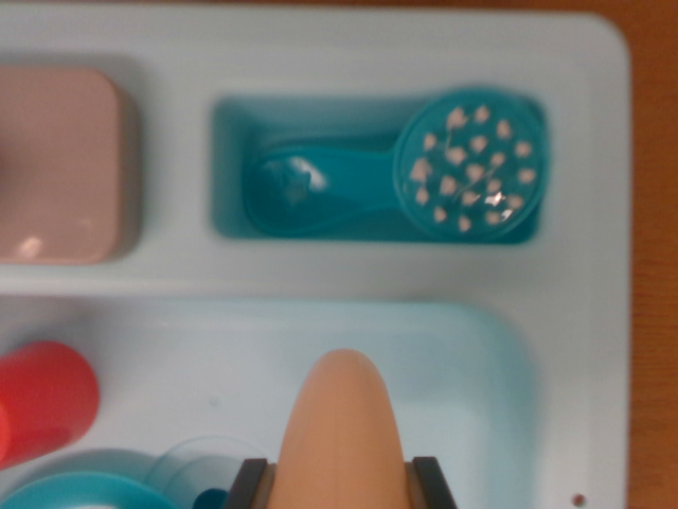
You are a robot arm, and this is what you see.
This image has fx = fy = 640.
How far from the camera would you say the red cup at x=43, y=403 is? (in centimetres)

20.9 centimetres.

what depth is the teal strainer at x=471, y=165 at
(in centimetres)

16.7 centimetres.

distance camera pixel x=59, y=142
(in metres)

0.162 metres.

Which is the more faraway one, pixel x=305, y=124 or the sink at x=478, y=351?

The sink at x=478, y=351.

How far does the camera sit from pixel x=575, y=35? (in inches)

7.0 inches.

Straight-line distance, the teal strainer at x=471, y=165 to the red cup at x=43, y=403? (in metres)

0.153 metres.

